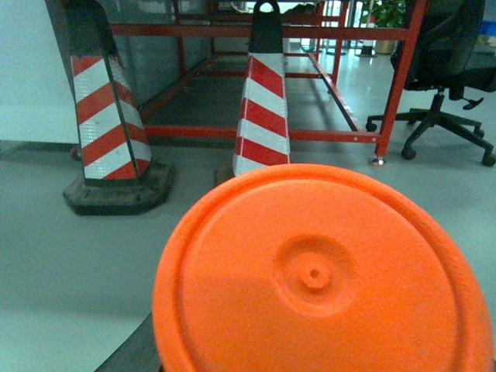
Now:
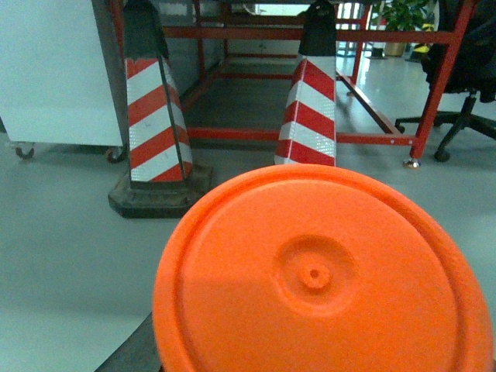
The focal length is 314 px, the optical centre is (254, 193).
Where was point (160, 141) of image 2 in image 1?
[111, 138]
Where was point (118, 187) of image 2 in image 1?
[75, 184]
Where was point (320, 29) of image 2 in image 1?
[265, 26]
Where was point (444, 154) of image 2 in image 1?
[410, 152]
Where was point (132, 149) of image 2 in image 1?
[83, 146]
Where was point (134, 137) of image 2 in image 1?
[85, 135]
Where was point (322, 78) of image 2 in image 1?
[270, 75]
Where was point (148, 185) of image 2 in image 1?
[101, 182]
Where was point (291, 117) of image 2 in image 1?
[242, 114]
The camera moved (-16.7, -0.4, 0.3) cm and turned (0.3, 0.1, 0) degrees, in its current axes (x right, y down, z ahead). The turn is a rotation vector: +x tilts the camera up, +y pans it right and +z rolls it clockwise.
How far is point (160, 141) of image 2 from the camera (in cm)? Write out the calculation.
Match in image 1: (111, 138)
Lens distortion: small
With the camera's turn undone = (111, 138) rotated by (-0.3, -0.1, 0) degrees = (110, 140)
Parallax in x = 110 - 160 = -50 px
Pixels from centre = 110 - 254 = -144 px
Depth = (focal length * move right - pixels from centre * move ahead) / parallax = (314 * (-16.7) - (-144) * 0.3) / (-50) = (-5243.8 - (-43.2)) / (-50) = -5200.6 / (-50) = 104.0 cm
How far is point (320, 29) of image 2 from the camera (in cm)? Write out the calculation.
Match in image 1: (265, 26)
Lens distortion: small
With the camera's turn undone = (265, 26) rotated by (-0.3, -0.1, 0) degrees = (264, 28)
Parallax in x = 264 - 320 = -56 px
Pixels from centre = 264 - 254 = 10 px
Depth = (focal length * move right - pixels from centre * move ahead) / parallax = (314 * (-16.7) - 10 * 0.3) / (-56) = (-5243.8 - 3) / (-56) = -5246.8 / (-56) = 93.7 cm
